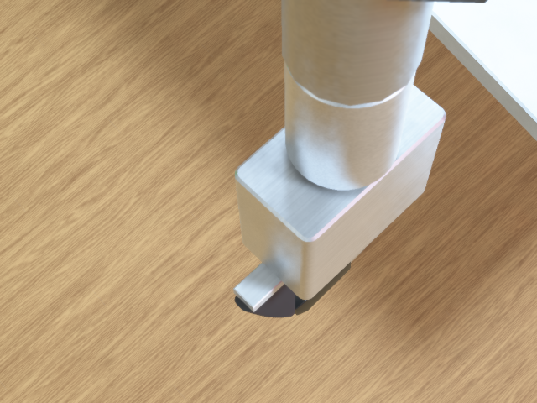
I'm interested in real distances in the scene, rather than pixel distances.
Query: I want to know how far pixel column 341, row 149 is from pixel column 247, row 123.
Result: roughly 111 cm
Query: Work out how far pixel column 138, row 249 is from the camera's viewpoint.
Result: roughly 139 cm
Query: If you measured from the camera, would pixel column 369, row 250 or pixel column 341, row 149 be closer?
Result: pixel column 341, row 149
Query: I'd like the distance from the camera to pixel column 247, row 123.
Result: roughly 142 cm
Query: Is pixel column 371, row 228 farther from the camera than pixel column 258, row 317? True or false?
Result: false
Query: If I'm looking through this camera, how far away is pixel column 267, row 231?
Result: roughly 36 cm
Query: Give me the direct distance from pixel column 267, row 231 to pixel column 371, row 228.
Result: roughly 5 cm
